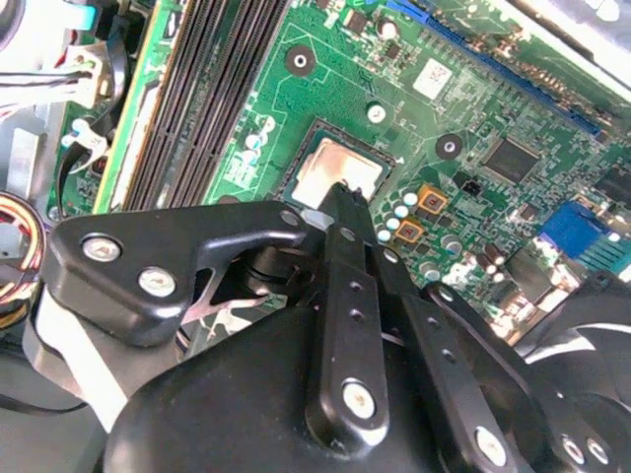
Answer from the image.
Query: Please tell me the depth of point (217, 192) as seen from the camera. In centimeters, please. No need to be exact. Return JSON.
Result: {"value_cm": 19}
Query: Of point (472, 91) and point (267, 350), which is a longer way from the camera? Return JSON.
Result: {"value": "point (472, 91)"}
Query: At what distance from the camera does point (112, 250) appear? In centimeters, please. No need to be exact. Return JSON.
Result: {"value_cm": 7}
